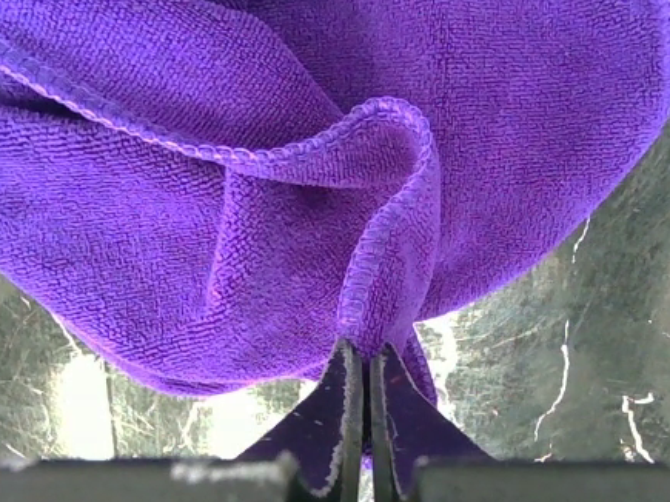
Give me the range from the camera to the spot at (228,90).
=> The spot at (228,90) sits about 14.4 centimeters away.
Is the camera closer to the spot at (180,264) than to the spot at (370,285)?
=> Nope.
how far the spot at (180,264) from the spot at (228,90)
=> I get 4.9 centimeters.
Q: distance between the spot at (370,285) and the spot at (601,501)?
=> Around 10.0 centimeters, point to point.
